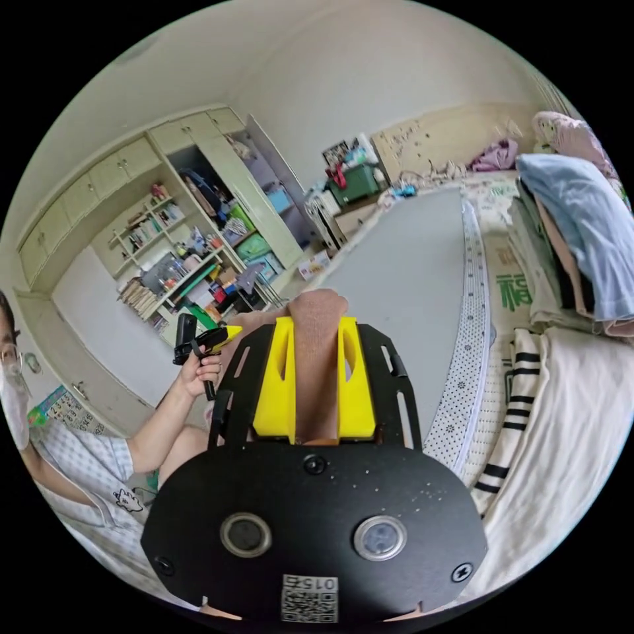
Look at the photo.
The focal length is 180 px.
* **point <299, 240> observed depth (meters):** 3.15
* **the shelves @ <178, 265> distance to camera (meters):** 1.89
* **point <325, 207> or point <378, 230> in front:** point <378, 230>
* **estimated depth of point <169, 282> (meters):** 1.92
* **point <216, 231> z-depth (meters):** 2.07
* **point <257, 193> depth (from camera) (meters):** 2.36
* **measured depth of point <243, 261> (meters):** 2.49
